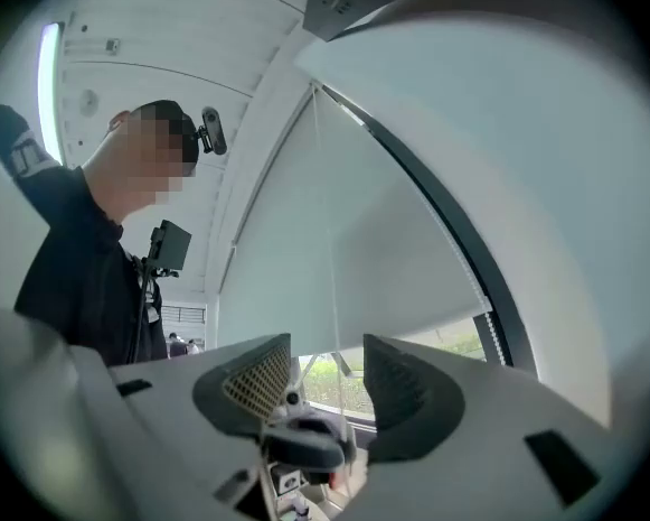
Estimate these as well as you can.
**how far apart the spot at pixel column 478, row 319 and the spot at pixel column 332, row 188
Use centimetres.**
52.5

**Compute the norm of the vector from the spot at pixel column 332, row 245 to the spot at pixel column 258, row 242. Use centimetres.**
78.0

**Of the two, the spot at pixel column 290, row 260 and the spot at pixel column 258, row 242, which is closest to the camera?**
spot at pixel column 290, row 260

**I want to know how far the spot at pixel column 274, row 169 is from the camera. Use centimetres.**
108.7

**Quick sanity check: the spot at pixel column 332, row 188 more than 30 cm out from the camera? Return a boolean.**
True

